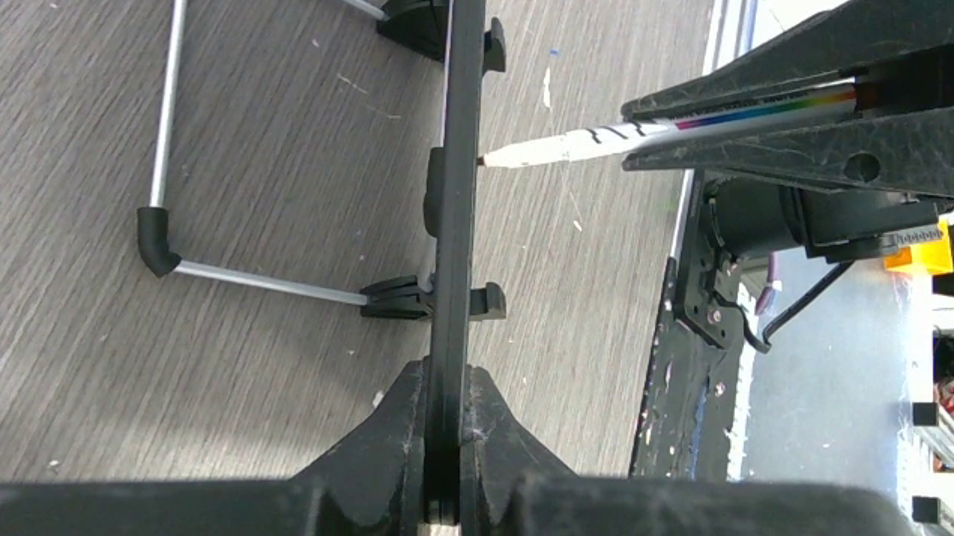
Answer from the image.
### Left of the end effector or right of it, where's the marker?
right

### Forward distance along the gripper's pointing direction, fingertips to the marker? Report lengths in inches. A rough figure will do.
3

